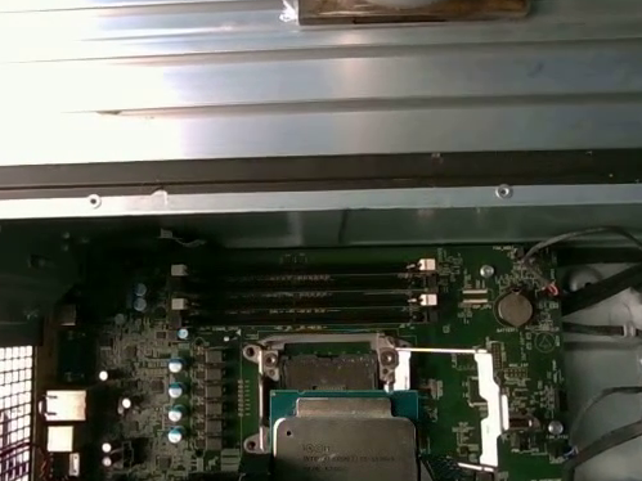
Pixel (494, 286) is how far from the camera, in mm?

The camera is 314 mm from pixel (494, 286).

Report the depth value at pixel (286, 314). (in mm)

Close to 312 mm.

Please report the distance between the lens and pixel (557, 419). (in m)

Its depth is about 0.302 m.

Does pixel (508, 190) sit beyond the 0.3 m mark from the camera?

No

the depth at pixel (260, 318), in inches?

The depth is 12.3 in.

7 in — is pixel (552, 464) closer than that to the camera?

No

